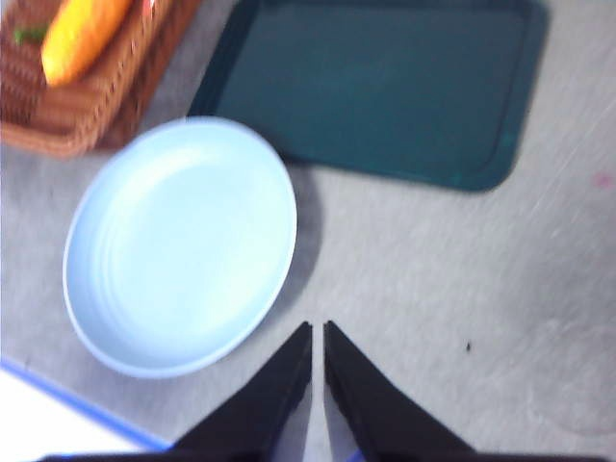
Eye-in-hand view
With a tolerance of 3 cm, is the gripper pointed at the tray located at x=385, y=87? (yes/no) No
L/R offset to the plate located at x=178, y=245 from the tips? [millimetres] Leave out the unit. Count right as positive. -111
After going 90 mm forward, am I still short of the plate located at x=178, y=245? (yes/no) Yes
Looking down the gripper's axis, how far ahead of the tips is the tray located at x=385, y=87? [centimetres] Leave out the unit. 24.3
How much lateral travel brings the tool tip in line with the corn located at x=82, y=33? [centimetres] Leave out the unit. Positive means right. -21.3
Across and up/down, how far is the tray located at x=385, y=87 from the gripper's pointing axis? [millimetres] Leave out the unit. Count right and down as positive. (53, -54)
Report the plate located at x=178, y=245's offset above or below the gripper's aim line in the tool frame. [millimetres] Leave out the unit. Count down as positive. 66
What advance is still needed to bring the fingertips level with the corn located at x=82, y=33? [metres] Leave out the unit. 0.331
